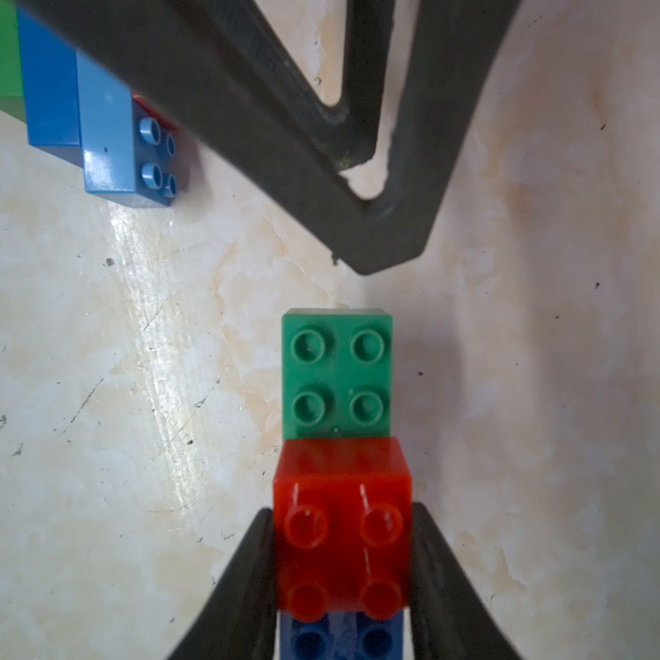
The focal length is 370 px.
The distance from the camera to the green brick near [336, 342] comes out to 4.1 inches.
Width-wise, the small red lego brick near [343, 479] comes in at 1.2 inches.
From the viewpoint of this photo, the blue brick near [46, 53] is 5.2 inches away.
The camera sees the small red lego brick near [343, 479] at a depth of 3.4 inches.
